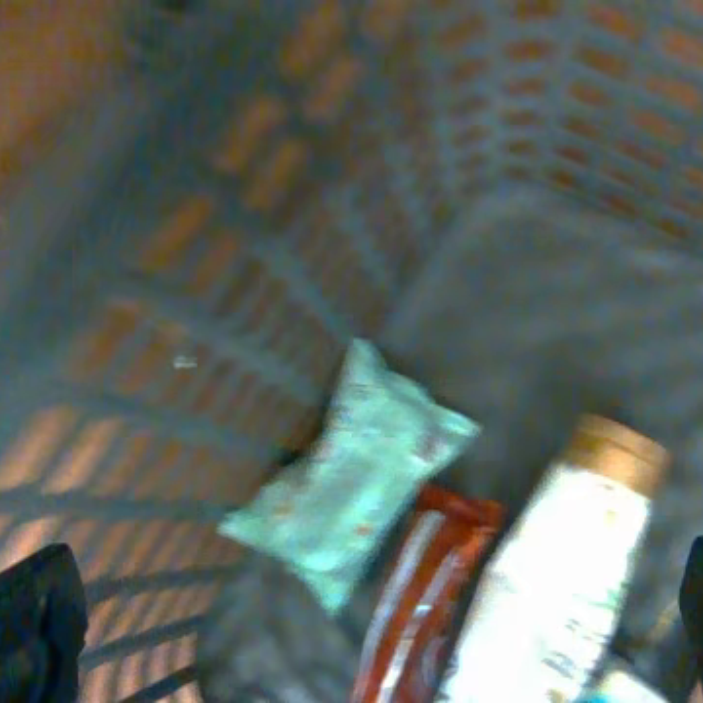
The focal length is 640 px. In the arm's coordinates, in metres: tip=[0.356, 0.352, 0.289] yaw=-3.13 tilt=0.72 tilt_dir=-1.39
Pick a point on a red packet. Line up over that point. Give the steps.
Red packet: at (455, 524)
Going straight down, the gripper lands at: (452, 534)
Offset right in the image ≈ 0.001 m
Offset up in the image ≈ 0.005 m
Image right, in the arm's axes = (cos(yaw), sin(yaw)) = (cos(-3.13), sin(-3.13)) = (-1.000, -0.012)
Image up, in the arm's axes = (-sin(yaw), cos(yaw)) = (0.012, -1.000)
Move = offset right × image right + offset up × image up = 0.001 × (-1.000, -0.012) + 0.005 × (0.012, -1.000) = (-0.001, -0.005) m
Target = tip + move = (0.356, 0.352) + (-0.001, -0.005) = (0.355, 0.347) m
Distance to move = √((-0.001)² + (-0.005)²) = 0.005 m
Lined up already (within 0.02 m)? 0.005 < 0.02, so yes
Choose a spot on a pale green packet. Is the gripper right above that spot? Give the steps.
Pale green packet: at (321, 514)
Going straight down, the gripper lands at: (452, 534)
Offset right in the image ≈ -0.065 m
Offset up in the image ≈ 0.010 m
Image right, in the arm's axes = (cos(yaw), sin(yaw)) = (cos(-3.13), sin(-3.13)) = (-1.000, -0.012)
Image up, in the arm's axes = (-sin(yaw), cos(yaw)) = (0.012, -1.000)
Move = offset right × image right + offset up × image up = -0.065 × (-1.000, -0.012) + 0.010 × (0.012, -1.000) = (0.065, -0.009) m
Target = tip + move = (0.356, 0.352) + (0.065, -0.009) = (0.421, 0.343) m
Distance to move = √(0.065² + (-0.009)²) = 0.066 m
Lined up (within 0.02 m)? 0.066 ≥ 0.02, so no
